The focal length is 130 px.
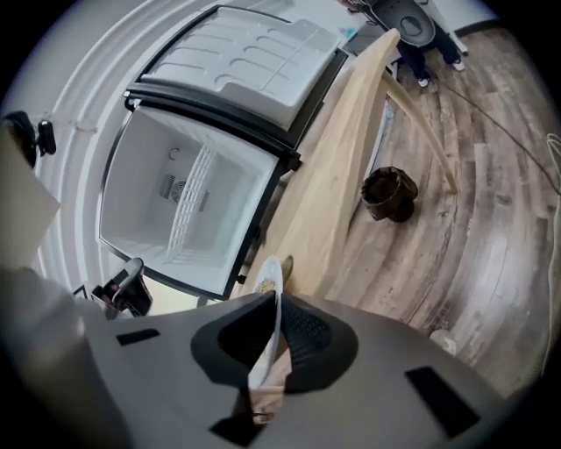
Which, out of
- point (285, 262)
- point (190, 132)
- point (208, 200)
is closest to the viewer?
point (285, 262)

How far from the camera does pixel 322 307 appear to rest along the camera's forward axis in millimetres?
77

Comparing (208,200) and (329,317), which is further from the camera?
(208,200)

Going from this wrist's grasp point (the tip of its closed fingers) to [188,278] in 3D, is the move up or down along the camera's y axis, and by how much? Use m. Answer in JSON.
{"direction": "down", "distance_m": 0.085}

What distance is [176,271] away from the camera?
0.967 ft

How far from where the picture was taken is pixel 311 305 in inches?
3.15

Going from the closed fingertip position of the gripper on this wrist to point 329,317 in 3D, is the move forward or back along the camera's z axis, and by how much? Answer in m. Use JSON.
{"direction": "back", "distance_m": 0.043}

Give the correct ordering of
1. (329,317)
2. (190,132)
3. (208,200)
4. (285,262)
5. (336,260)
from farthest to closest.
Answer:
(208,200), (190,132), (285,262), (336,260), (329,317)

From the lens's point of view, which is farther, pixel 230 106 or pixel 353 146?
pixel 230 106

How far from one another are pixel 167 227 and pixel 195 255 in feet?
0.587

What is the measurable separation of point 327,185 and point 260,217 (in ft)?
0.619

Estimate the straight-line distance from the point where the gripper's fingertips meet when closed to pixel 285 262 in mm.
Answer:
69

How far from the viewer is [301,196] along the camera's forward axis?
210 millimetres

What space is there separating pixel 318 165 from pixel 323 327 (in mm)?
206

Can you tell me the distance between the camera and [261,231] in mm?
334

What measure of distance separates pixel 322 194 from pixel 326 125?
0.613 ft

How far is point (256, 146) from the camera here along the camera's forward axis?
272mm

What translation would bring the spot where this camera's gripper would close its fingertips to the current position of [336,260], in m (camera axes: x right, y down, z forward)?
(0.055, -0.024, 0.001)

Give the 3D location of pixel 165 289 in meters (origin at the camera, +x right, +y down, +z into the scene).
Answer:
(-1.223, 0.673, 1.060)

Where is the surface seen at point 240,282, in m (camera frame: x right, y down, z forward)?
(-0.112, 0.158, 0.346)

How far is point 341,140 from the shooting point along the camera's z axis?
0.155 m

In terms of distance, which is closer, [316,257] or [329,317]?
[329,317]

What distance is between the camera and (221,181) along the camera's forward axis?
0.446 meters

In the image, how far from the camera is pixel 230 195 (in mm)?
469

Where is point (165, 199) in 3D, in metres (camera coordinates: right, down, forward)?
(-0.439, -0.103, 0.406)

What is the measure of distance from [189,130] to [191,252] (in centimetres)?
38.2

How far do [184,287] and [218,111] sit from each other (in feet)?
1.363
